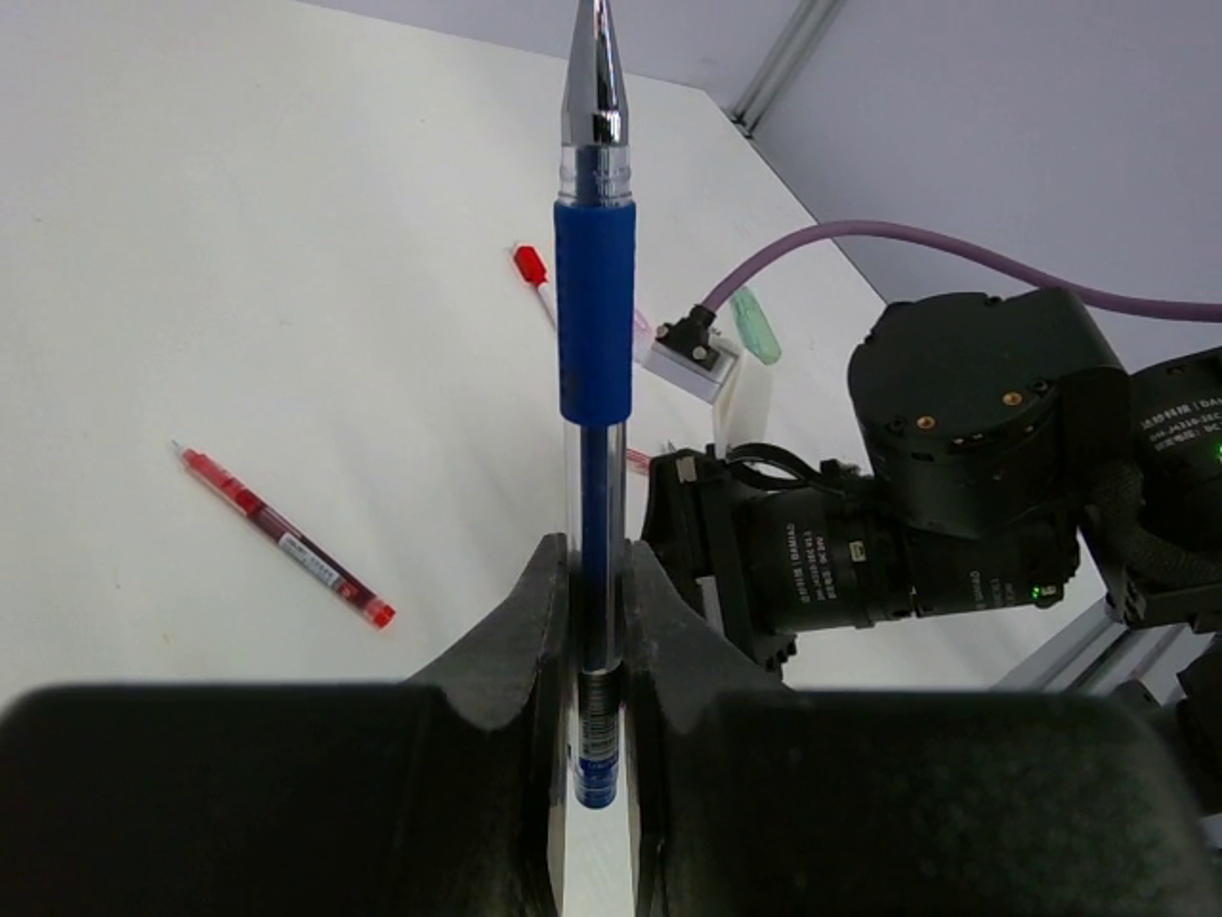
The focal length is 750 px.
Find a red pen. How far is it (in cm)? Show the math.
Location: (319, 564)
Endpoints: (175, 443), (389, 622)
Size in the image = √((389 - 175)² + (622 - 443)²) = 279 px
Actual size ≈ 12.5 cm
Depth = focal length × actual size / size in the image = 750 × 12.5 / 279 = 33.6 cm
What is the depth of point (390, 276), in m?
0.453
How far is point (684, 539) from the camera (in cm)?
28.9
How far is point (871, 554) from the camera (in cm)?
26.5
